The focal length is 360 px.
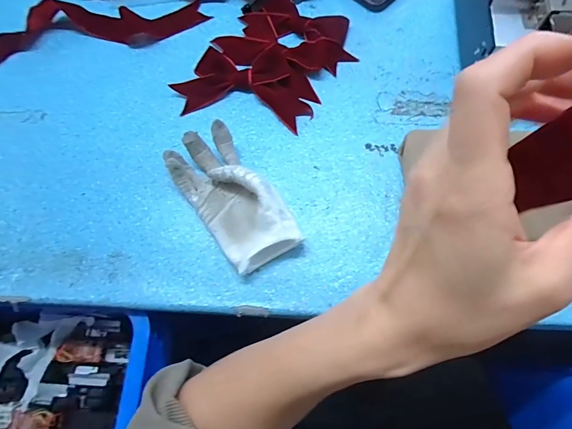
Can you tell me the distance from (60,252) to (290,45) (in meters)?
0.351

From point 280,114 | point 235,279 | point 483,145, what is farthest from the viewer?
point 280,114

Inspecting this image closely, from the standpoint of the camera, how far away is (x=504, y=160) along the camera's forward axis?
0.116 metres

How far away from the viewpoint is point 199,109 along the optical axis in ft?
1.409

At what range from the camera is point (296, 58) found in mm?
430

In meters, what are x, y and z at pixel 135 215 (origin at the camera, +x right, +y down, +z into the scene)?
(-0.160, 0.001, 0.387)

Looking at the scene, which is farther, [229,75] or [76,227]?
[229,75]

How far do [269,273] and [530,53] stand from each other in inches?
11.42

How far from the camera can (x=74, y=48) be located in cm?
46.6

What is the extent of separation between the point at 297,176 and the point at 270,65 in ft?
0.467

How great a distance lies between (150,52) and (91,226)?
23.1 centimetres

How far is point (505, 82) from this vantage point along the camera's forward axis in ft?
0.360

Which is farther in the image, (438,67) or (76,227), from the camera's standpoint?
(438,67)

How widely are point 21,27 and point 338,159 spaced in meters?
0.441

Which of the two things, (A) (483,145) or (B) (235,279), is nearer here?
(A) (483,145)

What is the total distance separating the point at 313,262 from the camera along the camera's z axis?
0.361 m

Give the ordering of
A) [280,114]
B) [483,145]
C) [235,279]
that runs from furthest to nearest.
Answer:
[280,114], [235,279], [483,145]

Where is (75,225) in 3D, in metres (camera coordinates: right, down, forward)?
(-0.221, 0.011, 0.386)

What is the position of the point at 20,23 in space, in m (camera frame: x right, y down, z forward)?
(-0.341, -0.246, 0.477)

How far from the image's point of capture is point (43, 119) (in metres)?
0.436

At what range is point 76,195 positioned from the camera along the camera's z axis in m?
0.395

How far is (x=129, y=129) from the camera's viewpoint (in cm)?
42.6

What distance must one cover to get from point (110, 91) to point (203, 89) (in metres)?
0.113
